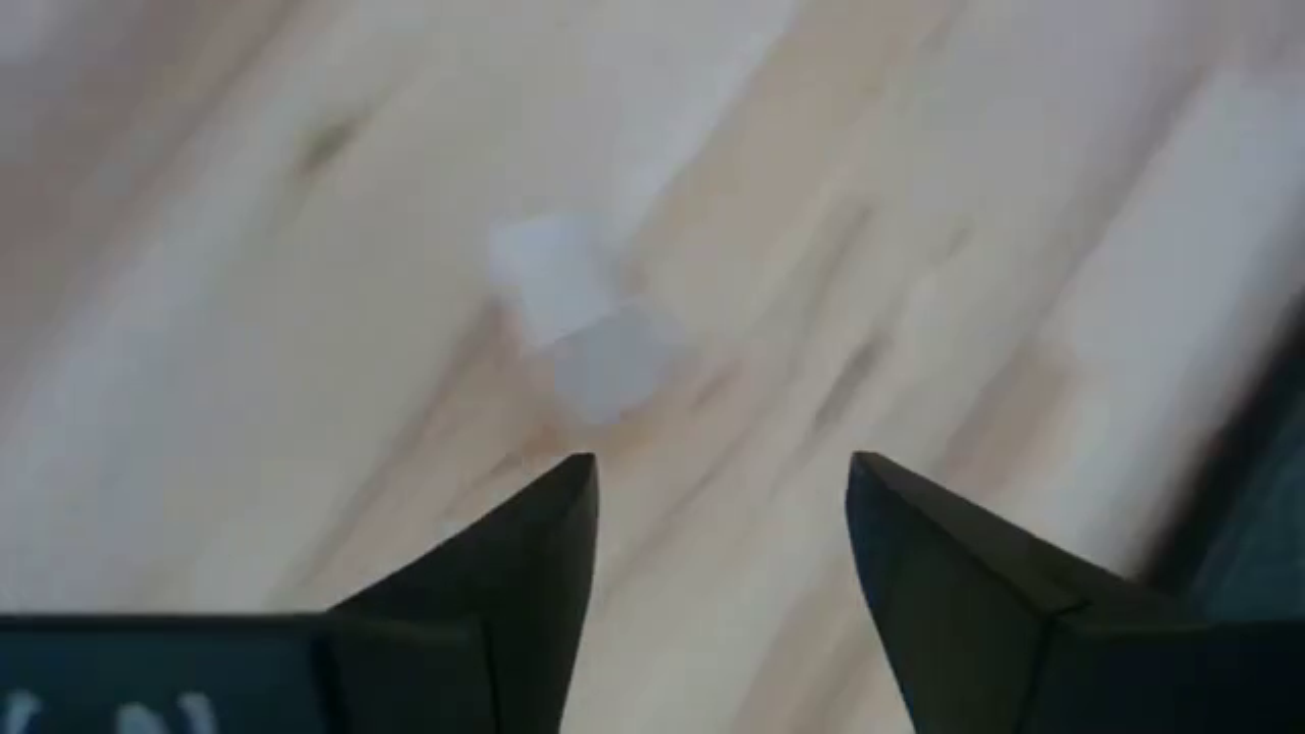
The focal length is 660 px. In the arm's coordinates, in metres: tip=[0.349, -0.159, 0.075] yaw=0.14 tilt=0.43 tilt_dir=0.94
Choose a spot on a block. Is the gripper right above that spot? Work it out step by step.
Block: at (582, 325)
Where the gripper would land: (612, 420)
Error right in the picture ~ -0.009 m
Error up in the picture ~ 0.027 m
Picture right, in the arm's axes = (cos(yaw), sin(yaw)) = (cos(0.14), sin(0.14)) = (0.990, 0.140)
Picture up, in the arm's axes = (-sin(yaw), cos(yaw)) = (-0.140, 0.990)
Move = error right * picture right + error up * picture up = -0.009 * (0.990, 0.140) + 0.027 * (-0.140, 0.990) = (-0.013, 0.025) m
Goal = tip + move = (0.349, -0.159) + (-0.013, 0.025) = (0.336, -0.134) m
Distance to move = sqrt((-0.013)**2 + 0.025**2) = 0.028 m
Lined up (within 0.02 m)? 0.028 >= 0.02, so no
